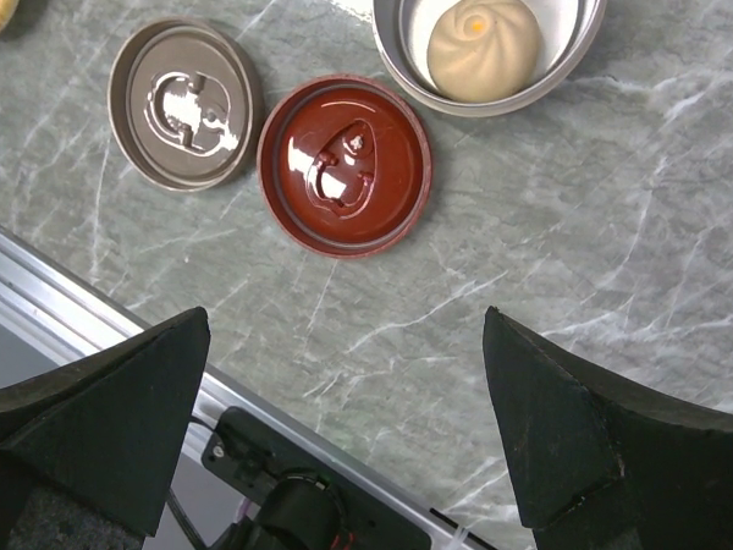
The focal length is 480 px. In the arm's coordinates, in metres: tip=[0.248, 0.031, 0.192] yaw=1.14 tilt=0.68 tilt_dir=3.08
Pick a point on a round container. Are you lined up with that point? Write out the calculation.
Round container: at (566, 0)
Going straight down, the gripper lands at: (433, 224)
Gap right in the image ≈ 0.070 m
Gap up in the image ≈ 0.129 m
Image right, in the arm's axes = (cos(yaw), sin(yaw)) = (cos(1.14), sin(1.14)) = (0.418, 0.909)
Image up, in the arm's axes = (-sin(yaw), cos(yaw)) = (-0.909, 0.418)
Move = gap right · image right + gap up · image up = 0.070 · (0.418, 0.909) + 0.129 · (-0.909, 0.418) = (-0.088, 0.118) m
Target = tip + move = (0.248, 0.031) + (-0.088, 0.118) = (0.160, 0.149) m
Length of the move = √((-0.088)² + 0.118²) = 0.147 m
Lined up (within 0.02 m)? 0.147 ≥ 0.02, so no
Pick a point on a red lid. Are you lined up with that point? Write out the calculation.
Red lid: at (343, 148)
Going straight down, the gripper lands at: (433, 224)
Gap right in the image ≈ -0.060 m
Gap up in the image ≈ 0.049 m
Image right, in the arm's axes = (cos(yaw), sin(yaw)) = (cos(1.14), sin(1.14)) = (0.418, 0.909)
Image up, in the arm's axes = (-sin(yaw), cos(yaw)) = (-0.909, 0.418)
Move = gap right · image right + gap up · image up = -0.060 · (0.418, 0.909) + 0.049 · (-0.909, 0.418) = (-0.070, -0.034) m
Target = tip + move = (0.248, 0.031) + (-0.070, -0.034) = (0.178, -0.003) m
Length of the move = √((-0.070)² + (-0.034)²) = 0.078 m
Lined up (within 0.02 m)? 0.078 ≥ 0.02, so no
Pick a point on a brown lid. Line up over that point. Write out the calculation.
Brown lid: at (186, 99)
Going straight down, the gripper lands at: (433, 224)
Gap right in the image ≈ -0.179 m
Gap up in the image ≈ 0.083 m
Image right, in the arm's axes = (cos(yaw), sin(yaw)) = (cos(1.14), sin(1.14)) = (0.418, 0.909)
Image up, in the arm's axes = (-sin(yaw), cos(yaw)) = (-0.909, 0.418)
Move = gap right · image right + gap up · image up = -0.179 · (0.418, 0.909) + 0.083 · (-0.909, 0.418) = (-0.150, -0.128) m
Target = tip + move = (0.248, 0.031) + (-0.150, -0.128) = (0.098, -0.097) m
Length of the move = √((-0.150)² + (-0.128)²) = 0.197 m
Already lined up (within 0.02 m)? 0.197 ≥ 0.02, so no
